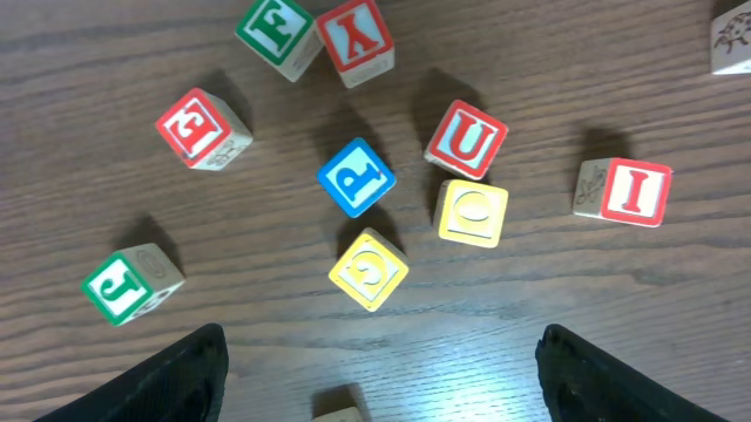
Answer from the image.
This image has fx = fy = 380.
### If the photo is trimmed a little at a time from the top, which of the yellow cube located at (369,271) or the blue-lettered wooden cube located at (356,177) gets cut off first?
The blue-lettered wooden cube

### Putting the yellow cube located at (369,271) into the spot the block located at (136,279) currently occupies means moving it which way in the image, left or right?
Left

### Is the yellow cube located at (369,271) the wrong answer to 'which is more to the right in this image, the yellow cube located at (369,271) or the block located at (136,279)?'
No

